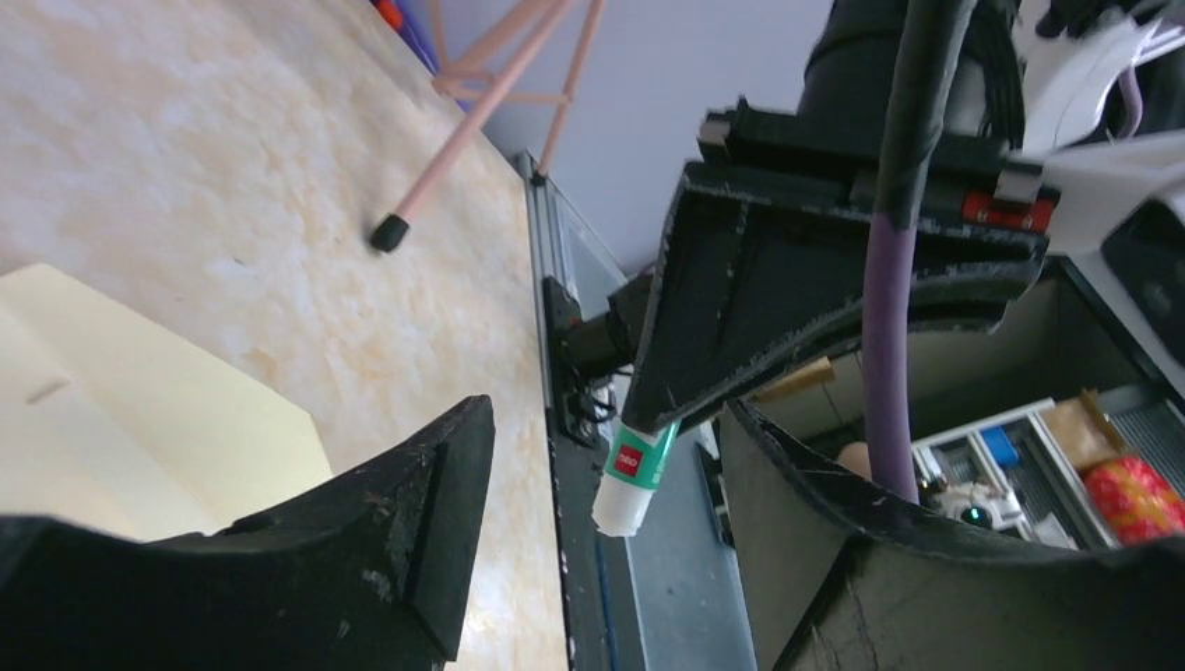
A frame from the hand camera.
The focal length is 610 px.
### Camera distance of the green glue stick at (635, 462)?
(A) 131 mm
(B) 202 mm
B

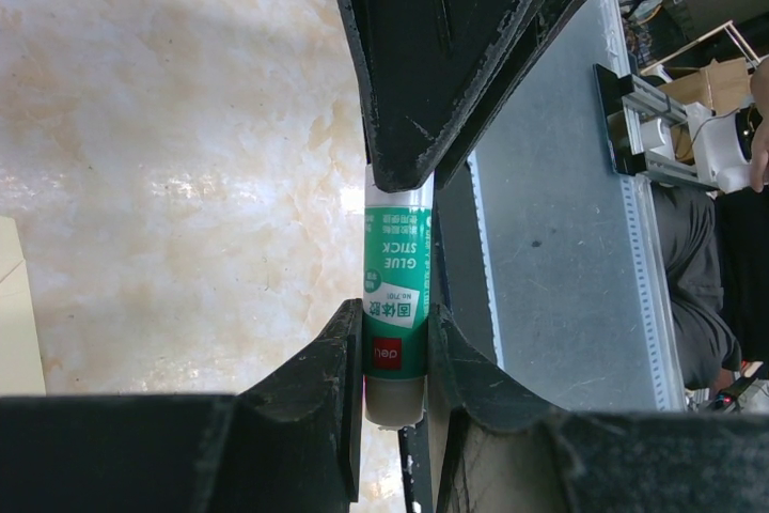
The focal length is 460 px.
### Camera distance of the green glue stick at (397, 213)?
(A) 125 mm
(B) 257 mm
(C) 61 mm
A

